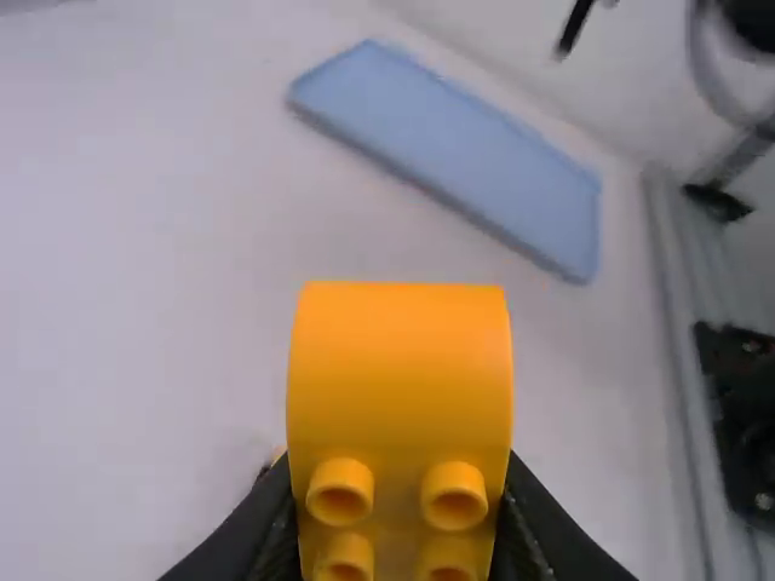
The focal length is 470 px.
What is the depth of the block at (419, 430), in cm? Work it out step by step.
True span ≈ 3.0 cm
Edge pixels: (286, 430), (512, 430)
Span in the image = 512 − 286 = 226 px
Depth = focal length × true span / span in the image = 470 × 3.0 / 226 = 6.2 cm
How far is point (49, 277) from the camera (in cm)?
26.4
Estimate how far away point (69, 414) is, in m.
0.228
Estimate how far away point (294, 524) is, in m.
0.074
